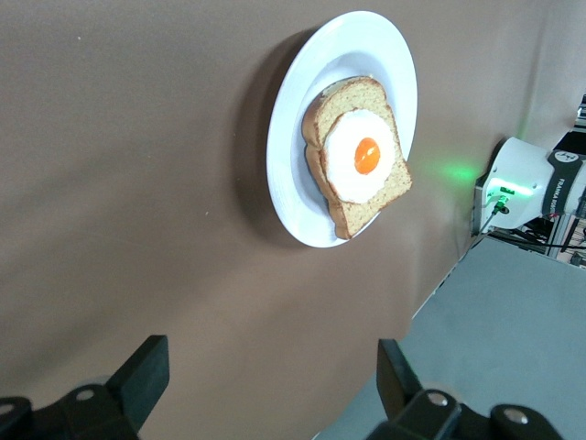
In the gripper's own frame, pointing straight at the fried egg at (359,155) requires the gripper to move up.
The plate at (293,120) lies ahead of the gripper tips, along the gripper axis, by 131 millimetres.
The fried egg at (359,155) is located 225 millimetres from the end effector's fingertips.
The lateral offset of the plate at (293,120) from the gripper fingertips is 8 millimetres to the right.
